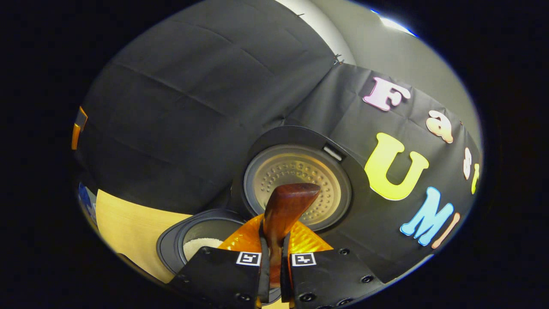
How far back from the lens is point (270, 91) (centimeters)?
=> 69.0 cm.
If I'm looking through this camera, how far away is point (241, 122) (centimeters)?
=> 67.8 cm.
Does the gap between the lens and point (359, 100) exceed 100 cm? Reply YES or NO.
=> NO.
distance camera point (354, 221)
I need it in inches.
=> 19.7 in.
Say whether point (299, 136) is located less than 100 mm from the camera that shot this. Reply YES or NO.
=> NO.
